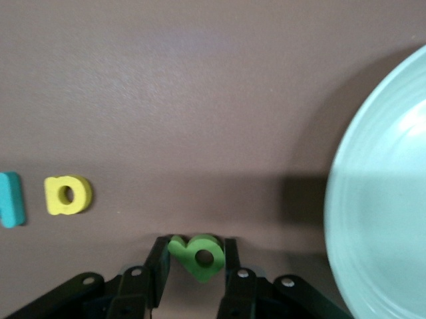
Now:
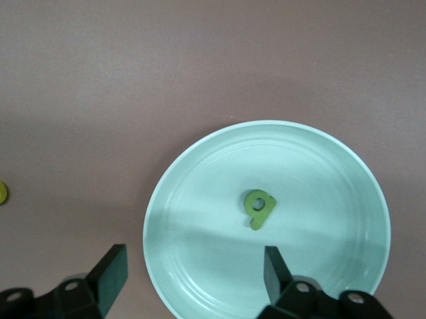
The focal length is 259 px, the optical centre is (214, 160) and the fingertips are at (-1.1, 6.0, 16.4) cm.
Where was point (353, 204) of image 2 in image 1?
out of view
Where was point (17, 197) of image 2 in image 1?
[107, 197]
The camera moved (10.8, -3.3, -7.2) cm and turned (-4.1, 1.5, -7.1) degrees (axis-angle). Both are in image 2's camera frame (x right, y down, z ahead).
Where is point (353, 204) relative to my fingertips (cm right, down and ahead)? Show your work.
In image 1: out of view, so can't triangulate
Depth by eye ≈ 21.2 cm
Right of the camera = (x - centre x) * depth / focal length = (353 - 214) * 21.2 / 259 = 11.4 cm
Down from the camera = (y - centre y) * depth / focal length = (204 - 160) * 21.2 / 259 = 3.6 cm
Offset = (right, down, depth) - fingertips = (11.4, 3.6, 21.2) - (-1.1, 6.0, 16.4) = (12.5, -2.4, 4.8) cm
Is that point where the fingertips would close? no
